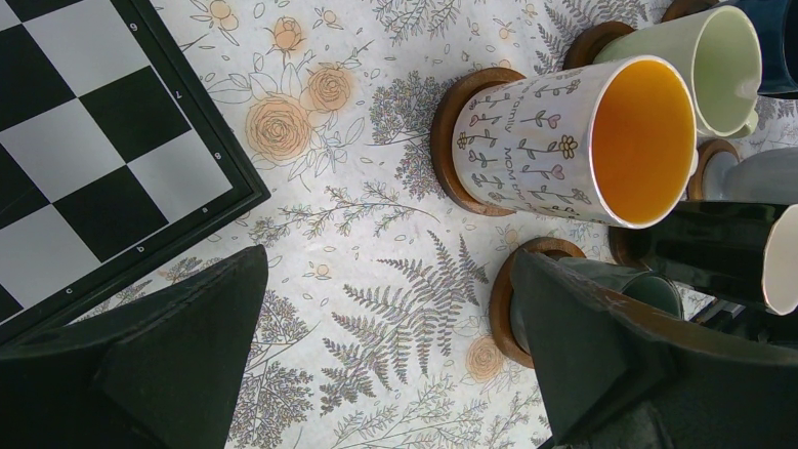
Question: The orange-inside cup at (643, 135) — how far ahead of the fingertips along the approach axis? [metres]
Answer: I'd say 0.116 m.

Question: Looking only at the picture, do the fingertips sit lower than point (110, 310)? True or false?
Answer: False.

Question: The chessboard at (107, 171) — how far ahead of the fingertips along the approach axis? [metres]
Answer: I'd say 0.066 m.

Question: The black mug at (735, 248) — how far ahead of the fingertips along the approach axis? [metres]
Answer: I'd say 0.104 m.

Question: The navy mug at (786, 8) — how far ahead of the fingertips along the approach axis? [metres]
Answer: I'd say 0.251 m.

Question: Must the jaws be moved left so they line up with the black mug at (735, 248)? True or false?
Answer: False.

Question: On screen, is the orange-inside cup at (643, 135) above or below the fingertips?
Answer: In the image, the orange-inside cup at (643, 135) is above the fingertips.

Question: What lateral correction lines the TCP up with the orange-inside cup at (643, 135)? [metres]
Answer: Close to 0.147 m right.

